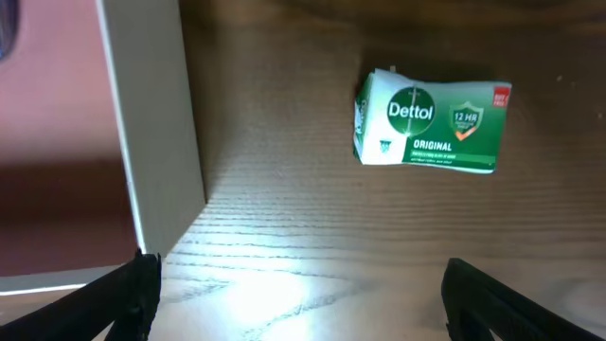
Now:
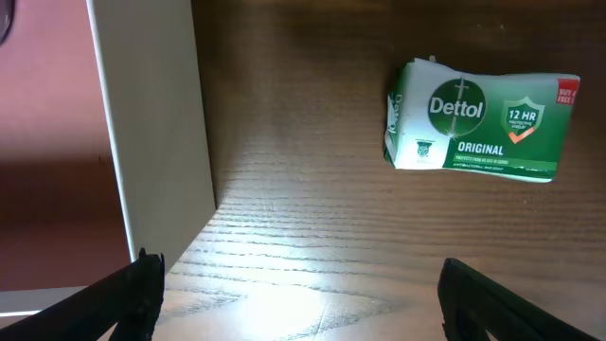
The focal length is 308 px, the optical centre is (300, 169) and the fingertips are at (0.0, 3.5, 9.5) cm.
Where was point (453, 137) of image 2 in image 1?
[409, 136]
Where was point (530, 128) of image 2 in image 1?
[472, 127]
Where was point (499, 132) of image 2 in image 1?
[447, 131]
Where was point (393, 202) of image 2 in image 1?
[362, 194]
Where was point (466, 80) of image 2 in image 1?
[418, 88]
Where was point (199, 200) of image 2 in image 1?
[190, 196]
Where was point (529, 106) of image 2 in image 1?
[471, 109]
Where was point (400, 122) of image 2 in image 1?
[365, 124]
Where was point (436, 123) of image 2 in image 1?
[394, 124]
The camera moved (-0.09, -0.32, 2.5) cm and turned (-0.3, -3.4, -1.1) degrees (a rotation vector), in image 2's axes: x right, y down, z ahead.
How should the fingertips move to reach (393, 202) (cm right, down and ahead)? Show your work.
In image 1: (362, 194)
Lens distortion: small
Without the rotation = (362, 194) rotated by (0.3, 3.4, 1.1) degrees = (381, 194)
Shift in x = 381 − 393 = -12 px
Pixels from centre = 381 − 300 = 81 px
Depth = (focal length × move right − pixels from centre × move ahead) ÷ shift = (308 × (-0.09) − 81 × 2.5) ÷ (-12) = (-27.72 − 202.5) ÷ (-12) = -230.22 ÷ (-12) = 19.2 cm
Right of the camera = (x − centre x) × depth ÷ focal length = (393 − 300) × 19.2 ÷ 308 = 5.8 cm
Down from the camera = (y − centre y) × depth ÷ focal length = (202 − 169) × 19.2 ÷ 308 = 2.1 cm
Offset = (right, down, depth) − fingertips = (5.8, 2.1, 19.2) − (0.0, 3.5, 9.5) = (5.8, -1.4, 9.7) cm
Between the fingers? no
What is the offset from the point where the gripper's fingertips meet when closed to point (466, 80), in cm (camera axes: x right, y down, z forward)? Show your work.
In image 1: (418, 88)
Lens distortion: small
Without the rotation = (418, 88) rotated by (0.3, 3.4, 1.1) degrees = (441, 87)
Shift in x = 441 − 466 = -25 px
Pixels from centre = 441 − 300 = 141 px
Depth = (focal length × move right − pixels from centre × move ahead) ÷ shift = (308 × (-0.09) − 141 × 2.5) ÷ (-25) = (-27.72 − 352.5) ÷ (-25) = -380.22 ÷ (-25) = 15.2 cm
Right of the camera = (x − centre x) × depth ÷ focal length = (466 − 300) × 15.2 ÷ 308 = 8.2 cm
Down from the camera = (y − centre y) × depth ÷ focal length = (80 − 169) × 15.2 ÷ 308 = -4.4 cm
Offset = (right, down, depth) − fingertips = (8.2, -4.4, 15.2) − (0.0, 3.5, 9.5) = (8.2, -7.9, 5.7) cm
Between the fingers? no
